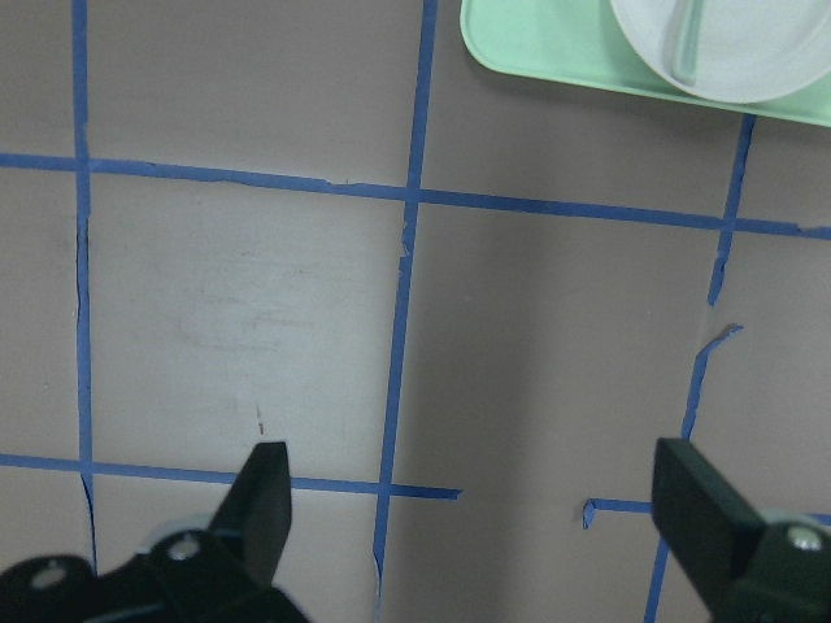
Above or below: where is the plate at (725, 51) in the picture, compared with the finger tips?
The plate at (725, 51) appears above the finger tips in the picture.
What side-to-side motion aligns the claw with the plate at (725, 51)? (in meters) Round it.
It comes to 0.19 m to the right.
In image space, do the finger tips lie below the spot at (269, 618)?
No.
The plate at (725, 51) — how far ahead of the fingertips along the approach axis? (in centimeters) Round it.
31 cm forward.
